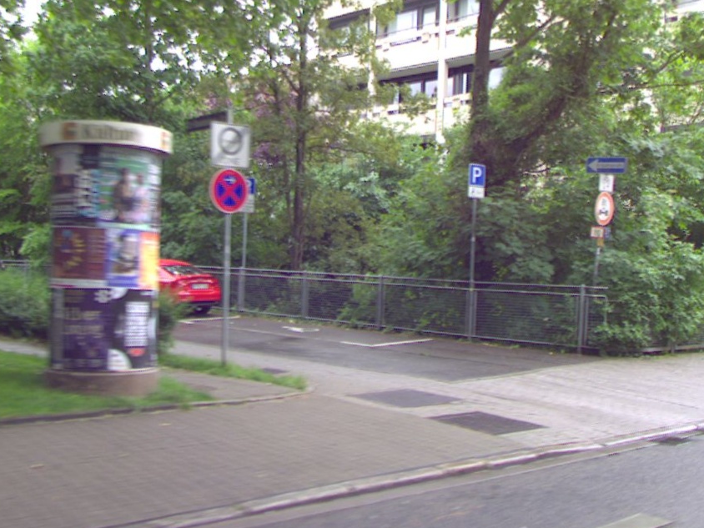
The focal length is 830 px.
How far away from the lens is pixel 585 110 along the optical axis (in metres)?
17.1

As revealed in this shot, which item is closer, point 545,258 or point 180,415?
point 180,415

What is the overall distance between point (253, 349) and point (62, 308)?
5988mm

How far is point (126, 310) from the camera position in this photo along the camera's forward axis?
28.5 ft

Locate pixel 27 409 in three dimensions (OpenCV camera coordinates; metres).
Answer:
(-3.00, 1.29, 7.39)

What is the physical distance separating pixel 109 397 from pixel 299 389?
253 cm

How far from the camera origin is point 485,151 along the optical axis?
1865cm

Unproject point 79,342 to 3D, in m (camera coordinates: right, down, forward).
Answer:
(-2.89, 0.80, 8.53)

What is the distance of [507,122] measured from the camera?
1825 centimetres

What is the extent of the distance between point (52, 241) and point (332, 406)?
11.4 ft

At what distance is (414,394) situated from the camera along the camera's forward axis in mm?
10271

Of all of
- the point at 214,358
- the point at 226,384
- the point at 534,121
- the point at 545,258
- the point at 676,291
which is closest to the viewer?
the point at 226,384

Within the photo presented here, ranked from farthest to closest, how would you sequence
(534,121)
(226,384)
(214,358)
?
(534,121) → (214,358) → (226,384)

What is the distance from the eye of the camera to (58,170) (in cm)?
869

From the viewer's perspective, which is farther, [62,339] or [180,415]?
[62,339]

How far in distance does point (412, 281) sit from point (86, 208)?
11123 millimetres

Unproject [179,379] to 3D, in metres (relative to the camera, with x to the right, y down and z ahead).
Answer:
(-2.03, 1.30, 9.54)

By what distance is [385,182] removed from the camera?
3014 centimetres

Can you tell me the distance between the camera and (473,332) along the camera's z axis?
18.8m

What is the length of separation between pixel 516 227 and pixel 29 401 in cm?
1290

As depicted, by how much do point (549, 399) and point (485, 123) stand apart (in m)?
9.42

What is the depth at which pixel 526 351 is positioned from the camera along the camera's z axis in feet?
50.1

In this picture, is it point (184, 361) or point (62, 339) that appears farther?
point (184, 361)
